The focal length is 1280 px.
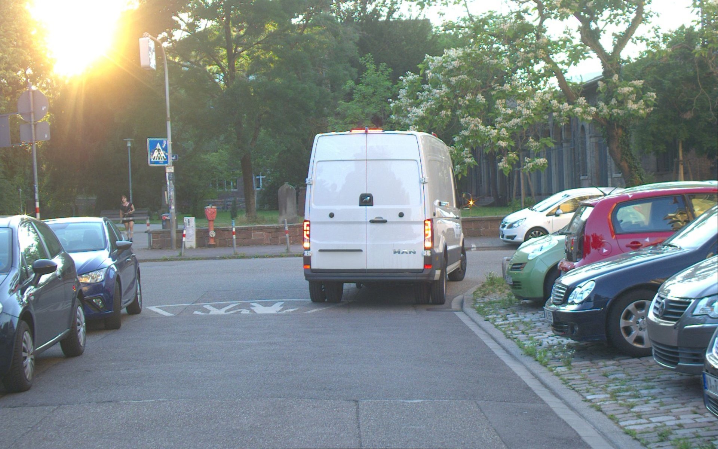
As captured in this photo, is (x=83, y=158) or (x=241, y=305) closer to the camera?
(x=241, y=305)

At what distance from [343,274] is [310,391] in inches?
304

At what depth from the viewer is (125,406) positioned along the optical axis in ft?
32.5

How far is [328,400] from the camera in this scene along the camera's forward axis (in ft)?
33.2

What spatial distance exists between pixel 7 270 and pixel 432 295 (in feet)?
29.3

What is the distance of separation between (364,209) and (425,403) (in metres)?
8.22

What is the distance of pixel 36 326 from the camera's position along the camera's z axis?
1099cm

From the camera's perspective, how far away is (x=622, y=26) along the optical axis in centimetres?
4085

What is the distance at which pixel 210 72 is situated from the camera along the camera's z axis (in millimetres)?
55403

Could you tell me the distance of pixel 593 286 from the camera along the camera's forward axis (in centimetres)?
1220

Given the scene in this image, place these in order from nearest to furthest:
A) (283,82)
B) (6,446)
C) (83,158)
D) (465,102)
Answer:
(6,446)
(465,102)
(283,82)
(83,158)

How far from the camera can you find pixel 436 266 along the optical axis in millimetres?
18087

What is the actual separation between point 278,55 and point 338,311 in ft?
155

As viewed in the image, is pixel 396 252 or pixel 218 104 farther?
pixel 218 104

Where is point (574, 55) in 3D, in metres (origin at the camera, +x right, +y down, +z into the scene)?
(6.75, -5.05, 39.74)

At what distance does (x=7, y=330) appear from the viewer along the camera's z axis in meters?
10.2

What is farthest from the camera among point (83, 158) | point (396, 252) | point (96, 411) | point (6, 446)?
point (83, 158)

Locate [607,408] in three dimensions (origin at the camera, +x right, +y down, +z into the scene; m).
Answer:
(1.96, 1.46, 10.01)

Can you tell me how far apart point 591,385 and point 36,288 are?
15.9 feet

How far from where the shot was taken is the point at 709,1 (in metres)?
37.7

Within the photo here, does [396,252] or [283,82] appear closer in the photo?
[396,252]

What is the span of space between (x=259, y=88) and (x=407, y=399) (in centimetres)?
4425

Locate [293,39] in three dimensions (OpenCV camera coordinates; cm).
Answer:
(-306, -873, 6245)
